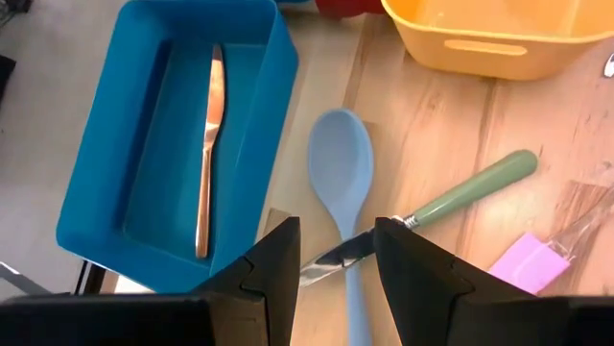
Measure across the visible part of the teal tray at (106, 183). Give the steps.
Physical size ~ 19.0 cm
Opposite edges: (90, 111), (273, 162)
Apparent size = sqrt((273 - 90)**2 + (162 - 111)**2) = 190 px
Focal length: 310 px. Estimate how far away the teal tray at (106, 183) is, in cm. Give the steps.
Distance = focal length * physical size / apparent size = 310 * 19.0 / 190 = 31.0 cm
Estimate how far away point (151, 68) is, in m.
0.35
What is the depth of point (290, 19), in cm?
31.8
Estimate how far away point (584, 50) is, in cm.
18.0
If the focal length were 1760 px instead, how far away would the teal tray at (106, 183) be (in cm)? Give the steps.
Distance = focal length * physical size / apparent size = 1760 * 19.0 / 190 = 176.0 cm
